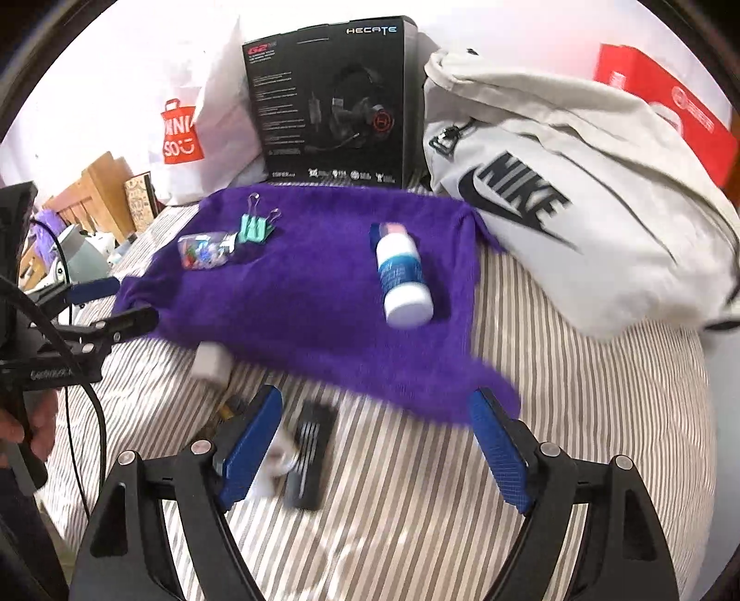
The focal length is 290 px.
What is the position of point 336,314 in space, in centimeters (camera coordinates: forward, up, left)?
(23.7, 0.0, 3.3)

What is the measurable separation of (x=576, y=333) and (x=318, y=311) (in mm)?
240

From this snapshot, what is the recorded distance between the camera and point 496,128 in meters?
0.229

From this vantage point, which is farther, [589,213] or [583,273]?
[583,273]

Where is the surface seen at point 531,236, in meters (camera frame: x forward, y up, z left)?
(0.217, 0.068, -0.137)

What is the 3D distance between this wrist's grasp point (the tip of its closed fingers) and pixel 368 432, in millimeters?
70

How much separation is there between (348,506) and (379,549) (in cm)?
3.7

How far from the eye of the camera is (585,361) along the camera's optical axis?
20.2 centimetres

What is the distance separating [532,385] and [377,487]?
0.456 feet

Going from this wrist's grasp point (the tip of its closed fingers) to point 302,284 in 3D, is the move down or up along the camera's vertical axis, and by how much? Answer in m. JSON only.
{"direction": "up", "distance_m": 0.064}

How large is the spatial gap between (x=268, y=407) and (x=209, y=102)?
1.255 ft

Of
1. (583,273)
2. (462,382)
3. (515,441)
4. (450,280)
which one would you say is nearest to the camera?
(515,441)

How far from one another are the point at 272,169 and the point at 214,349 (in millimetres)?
307

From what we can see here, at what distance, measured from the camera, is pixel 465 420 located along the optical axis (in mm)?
174

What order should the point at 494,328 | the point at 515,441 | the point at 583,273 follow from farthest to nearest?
the point at 494,328
the point at 583,273
the point at 515,441

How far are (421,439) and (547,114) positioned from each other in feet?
0.999

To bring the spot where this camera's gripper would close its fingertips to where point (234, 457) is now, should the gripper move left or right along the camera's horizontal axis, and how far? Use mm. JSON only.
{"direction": "left", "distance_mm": 41}

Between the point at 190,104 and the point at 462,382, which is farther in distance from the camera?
the point at 190,104

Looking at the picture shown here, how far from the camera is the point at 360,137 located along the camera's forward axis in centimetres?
30.8

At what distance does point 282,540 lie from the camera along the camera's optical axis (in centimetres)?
13.6

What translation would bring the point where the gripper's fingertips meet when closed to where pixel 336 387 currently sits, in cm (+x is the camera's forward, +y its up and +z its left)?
(7.1, -1.6, 3.0)

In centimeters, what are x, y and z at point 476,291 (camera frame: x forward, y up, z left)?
(25.2, 2.1, -9.3)

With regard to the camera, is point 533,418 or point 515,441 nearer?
point 515,441

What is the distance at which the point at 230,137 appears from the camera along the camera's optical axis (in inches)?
12.05

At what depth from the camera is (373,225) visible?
275 millimetres

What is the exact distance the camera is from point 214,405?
0.640 feet

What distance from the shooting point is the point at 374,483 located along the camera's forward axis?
6.38 inches
